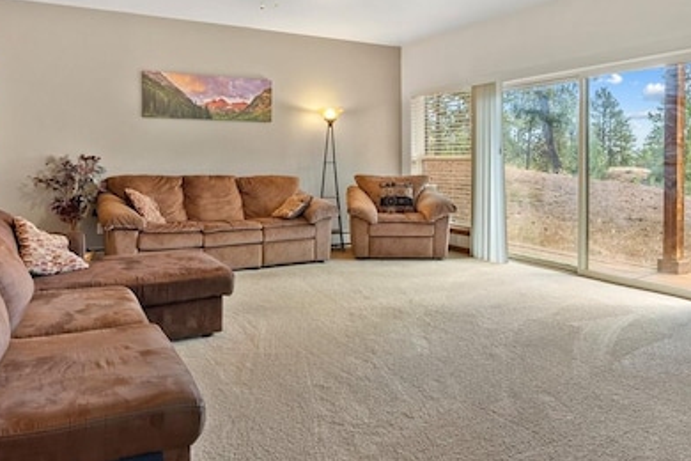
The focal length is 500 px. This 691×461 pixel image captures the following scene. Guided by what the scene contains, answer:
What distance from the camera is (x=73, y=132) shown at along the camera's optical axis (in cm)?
492

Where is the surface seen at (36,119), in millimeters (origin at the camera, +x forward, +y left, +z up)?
(4726, 3081, 1105)

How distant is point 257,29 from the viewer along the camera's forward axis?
18.8ft

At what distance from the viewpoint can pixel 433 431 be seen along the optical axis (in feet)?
7.01

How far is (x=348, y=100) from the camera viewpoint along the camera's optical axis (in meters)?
6.53

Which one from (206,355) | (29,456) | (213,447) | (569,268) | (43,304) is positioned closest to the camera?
(29,456)

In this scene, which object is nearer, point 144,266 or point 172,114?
point 144,266

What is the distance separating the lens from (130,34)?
5.06m

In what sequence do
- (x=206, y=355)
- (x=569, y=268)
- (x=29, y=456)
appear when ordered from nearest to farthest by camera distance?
(x=29, y=456)
(x=206, y=355)
(x=569, y=268)

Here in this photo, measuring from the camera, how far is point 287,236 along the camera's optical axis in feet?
17.3

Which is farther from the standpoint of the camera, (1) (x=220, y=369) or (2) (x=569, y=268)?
(2) (x=569, y=268)

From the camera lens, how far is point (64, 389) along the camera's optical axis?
4.92ft

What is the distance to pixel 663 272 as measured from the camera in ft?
14.5

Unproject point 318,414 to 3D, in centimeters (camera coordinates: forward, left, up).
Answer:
(227, 13, -78)

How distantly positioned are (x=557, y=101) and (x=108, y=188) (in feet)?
15.2

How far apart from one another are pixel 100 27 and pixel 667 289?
5.80m

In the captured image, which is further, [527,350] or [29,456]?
[527,350]

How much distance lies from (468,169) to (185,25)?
373cm

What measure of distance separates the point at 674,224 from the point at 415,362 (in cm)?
284

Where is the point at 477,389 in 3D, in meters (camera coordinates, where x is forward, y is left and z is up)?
(2.53, -0.62, -0.73)

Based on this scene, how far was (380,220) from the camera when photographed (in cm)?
561

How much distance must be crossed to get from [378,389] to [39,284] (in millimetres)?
1897

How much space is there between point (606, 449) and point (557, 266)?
344 centimetres
